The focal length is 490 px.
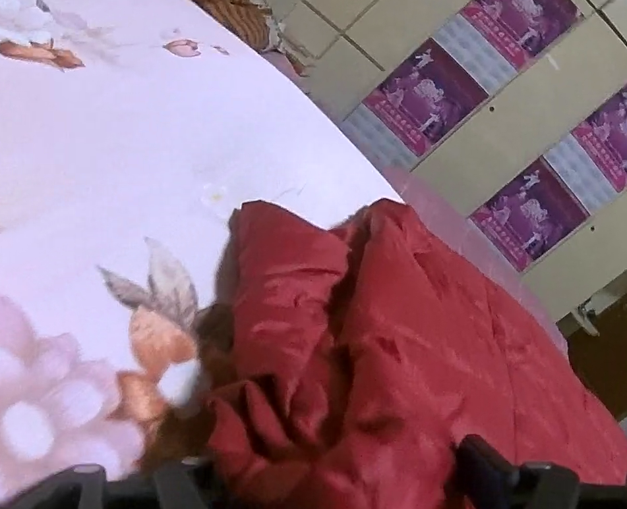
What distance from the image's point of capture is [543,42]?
190.4 cm

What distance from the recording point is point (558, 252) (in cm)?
220.0

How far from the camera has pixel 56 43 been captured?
0.217m

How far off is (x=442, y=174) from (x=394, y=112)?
1.220 feet

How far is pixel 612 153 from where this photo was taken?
195.7cm

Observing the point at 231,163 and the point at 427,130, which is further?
the point at 427,130

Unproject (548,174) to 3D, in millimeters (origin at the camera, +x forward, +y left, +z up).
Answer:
(2099, -1075, 398)

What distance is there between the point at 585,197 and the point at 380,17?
127.1cm

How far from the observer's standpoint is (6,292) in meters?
0.114

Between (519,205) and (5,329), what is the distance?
2349 millimetres

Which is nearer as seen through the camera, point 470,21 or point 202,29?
point 202,29

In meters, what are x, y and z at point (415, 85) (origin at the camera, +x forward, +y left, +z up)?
(2.161, -0.449, 0.788)

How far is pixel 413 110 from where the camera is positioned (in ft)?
7.217

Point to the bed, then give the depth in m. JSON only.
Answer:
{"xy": [19, 110], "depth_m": 0.165}

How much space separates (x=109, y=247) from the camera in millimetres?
155

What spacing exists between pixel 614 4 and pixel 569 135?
693 mm

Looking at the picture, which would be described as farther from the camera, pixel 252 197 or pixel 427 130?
pixel 427 130

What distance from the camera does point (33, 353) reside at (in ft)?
0.358
